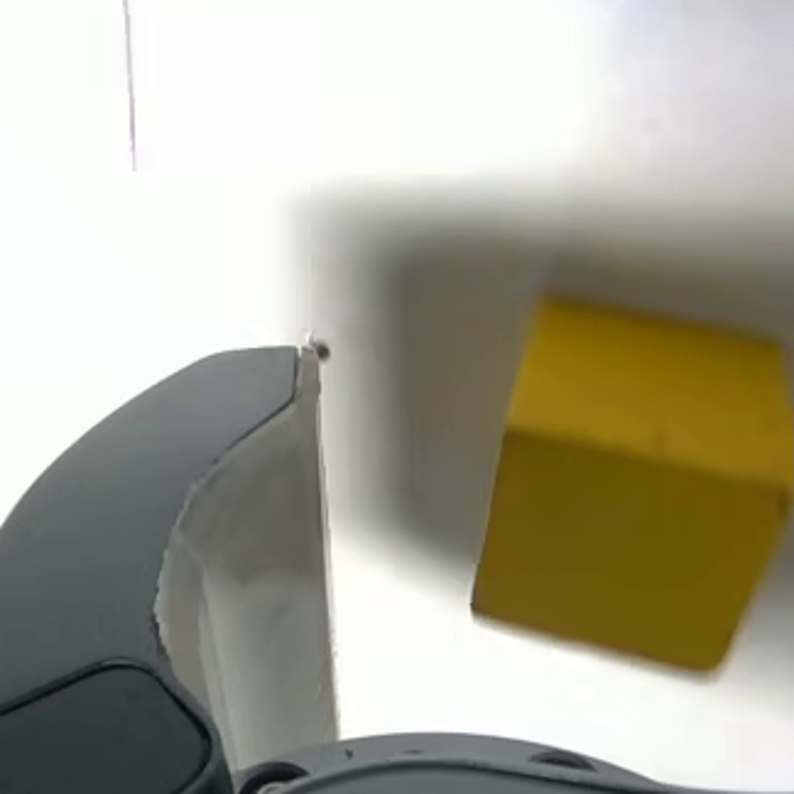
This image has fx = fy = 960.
**For a 7 centimeters opening, is the yellow cube narrow enough? True or false?**
true

